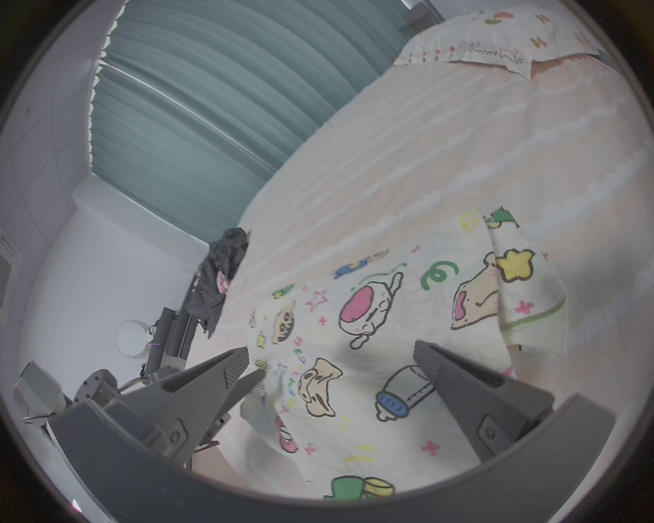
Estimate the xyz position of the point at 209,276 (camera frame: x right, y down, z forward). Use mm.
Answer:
(-469, 58, 629)

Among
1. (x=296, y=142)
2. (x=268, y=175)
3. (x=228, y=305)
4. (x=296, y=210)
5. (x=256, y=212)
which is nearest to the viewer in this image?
(x=296, y=210)

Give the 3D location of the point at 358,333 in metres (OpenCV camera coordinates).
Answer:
(0.021, 0.048, 0.113)

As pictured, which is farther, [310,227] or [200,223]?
[200,223]

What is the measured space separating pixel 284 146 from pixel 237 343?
4.912 ft

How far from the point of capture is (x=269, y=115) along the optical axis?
1071 millimetres

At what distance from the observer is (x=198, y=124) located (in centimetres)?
104.2

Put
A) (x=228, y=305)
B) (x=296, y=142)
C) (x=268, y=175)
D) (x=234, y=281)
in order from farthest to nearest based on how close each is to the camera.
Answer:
(x=268, y=175) → (x=296, y=142) → (x=234, y=281) → (x=228, y=305)

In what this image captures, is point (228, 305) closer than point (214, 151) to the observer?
Yes

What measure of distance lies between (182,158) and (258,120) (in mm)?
908

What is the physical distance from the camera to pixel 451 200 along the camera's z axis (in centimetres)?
13.8

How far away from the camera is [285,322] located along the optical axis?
6.90 inches

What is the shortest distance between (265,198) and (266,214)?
12.26 inches

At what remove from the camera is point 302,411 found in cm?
11.1

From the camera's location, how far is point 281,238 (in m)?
0.409

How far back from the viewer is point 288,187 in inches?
25.07

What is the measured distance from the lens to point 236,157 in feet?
4.411

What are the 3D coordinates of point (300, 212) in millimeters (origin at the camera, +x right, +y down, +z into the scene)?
(-60, -113, 396)

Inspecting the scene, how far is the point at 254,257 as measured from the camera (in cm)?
51.0

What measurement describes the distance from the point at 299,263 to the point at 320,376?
7.75 inches

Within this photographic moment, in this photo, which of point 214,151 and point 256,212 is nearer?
point 256,212

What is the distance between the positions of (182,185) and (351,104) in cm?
192.2

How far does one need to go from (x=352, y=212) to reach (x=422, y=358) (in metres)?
0.207
